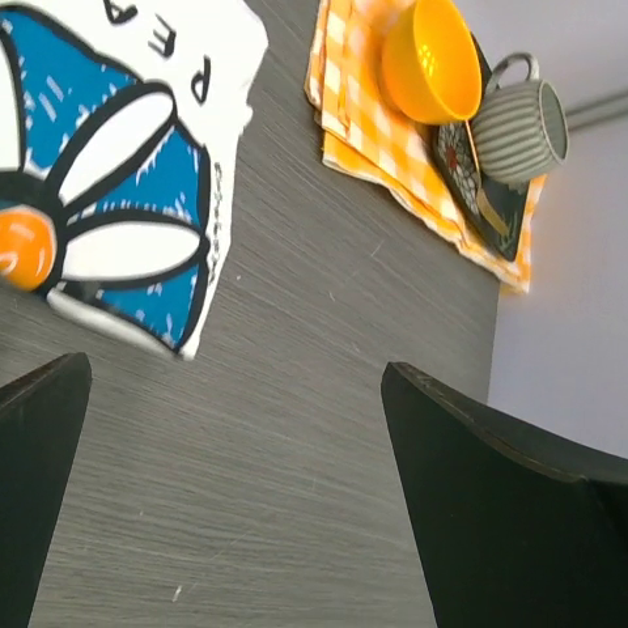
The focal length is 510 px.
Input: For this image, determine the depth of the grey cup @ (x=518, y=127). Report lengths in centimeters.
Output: 51.0 cm
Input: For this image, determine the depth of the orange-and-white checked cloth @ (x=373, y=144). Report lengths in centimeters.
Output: 42.9 cm
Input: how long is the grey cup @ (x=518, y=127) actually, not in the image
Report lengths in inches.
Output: 5.2 in
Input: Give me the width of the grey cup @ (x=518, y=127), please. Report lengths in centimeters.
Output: 9.4 cm
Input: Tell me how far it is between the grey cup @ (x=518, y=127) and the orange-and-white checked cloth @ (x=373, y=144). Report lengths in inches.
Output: 7.5 in
